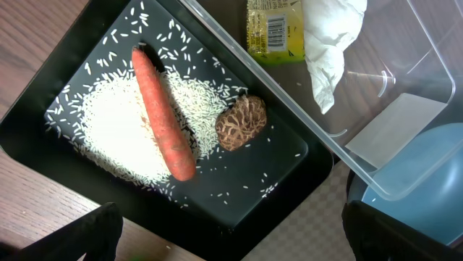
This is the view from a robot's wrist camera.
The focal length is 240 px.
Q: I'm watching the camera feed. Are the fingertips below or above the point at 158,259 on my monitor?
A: above
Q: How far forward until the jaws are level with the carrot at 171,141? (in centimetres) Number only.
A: 12.8
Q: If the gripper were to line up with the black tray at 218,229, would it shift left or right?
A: left
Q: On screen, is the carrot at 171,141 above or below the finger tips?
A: above
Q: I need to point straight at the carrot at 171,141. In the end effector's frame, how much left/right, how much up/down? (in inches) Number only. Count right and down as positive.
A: [-2.3, 1.4]
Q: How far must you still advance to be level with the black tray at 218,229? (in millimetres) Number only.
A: 149
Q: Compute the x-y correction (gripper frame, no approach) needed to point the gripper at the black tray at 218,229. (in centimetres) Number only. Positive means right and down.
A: [-1.9, 17.9]
